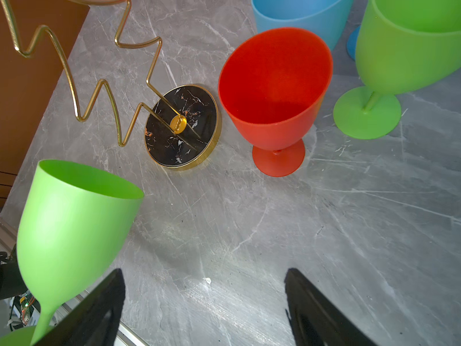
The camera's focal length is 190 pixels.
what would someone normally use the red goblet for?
it's normally used for holding a drink.
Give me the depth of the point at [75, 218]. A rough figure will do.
13 cm
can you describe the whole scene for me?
several colorful goblets in green, red and blue are around a grey marbled surface. near the red one there's a gold zigzag wire object with a round black and gold base. dark gripper fingers poke in from the bottom of the view.
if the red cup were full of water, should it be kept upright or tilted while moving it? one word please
upright
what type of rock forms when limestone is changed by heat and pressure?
marble, a metamorphic rock
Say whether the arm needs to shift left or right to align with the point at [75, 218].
Left
